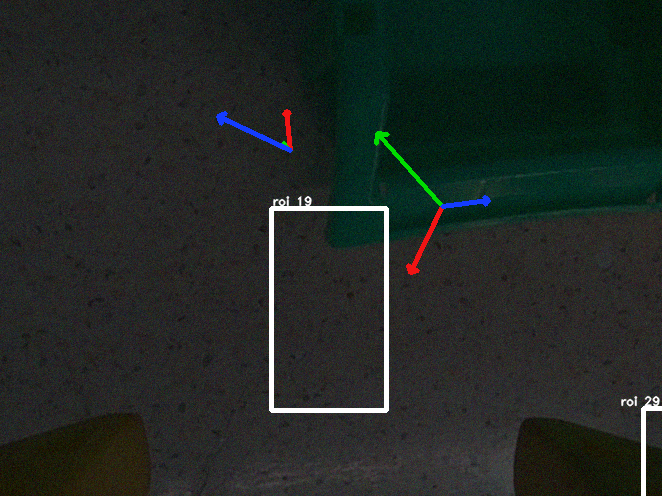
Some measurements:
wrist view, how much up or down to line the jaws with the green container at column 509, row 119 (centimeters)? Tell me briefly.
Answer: Just 1 centimetre up.
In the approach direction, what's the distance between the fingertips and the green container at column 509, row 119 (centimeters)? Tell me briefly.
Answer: Around 14 centimetres to go.
